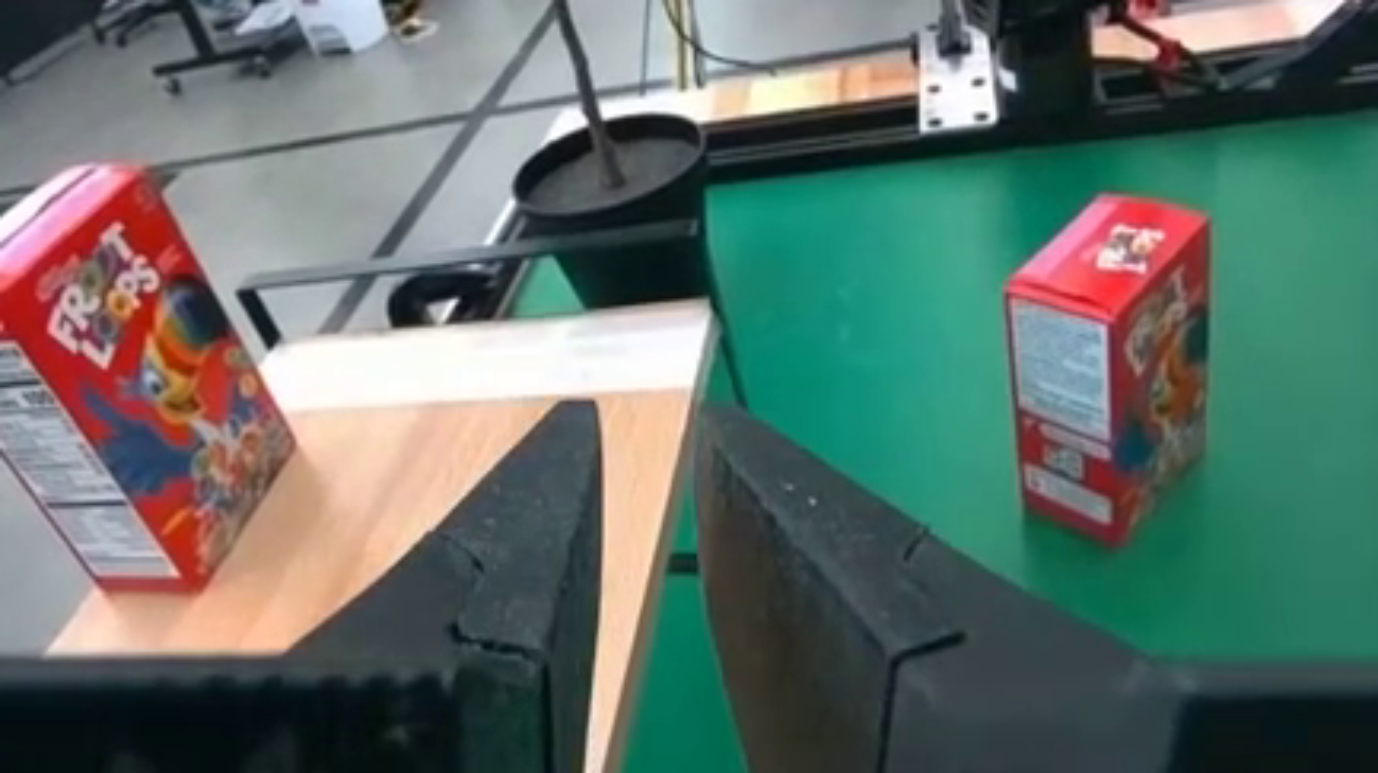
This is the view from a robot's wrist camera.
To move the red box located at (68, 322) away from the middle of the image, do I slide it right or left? Left.
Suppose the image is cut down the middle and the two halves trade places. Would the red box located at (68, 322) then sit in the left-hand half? No.
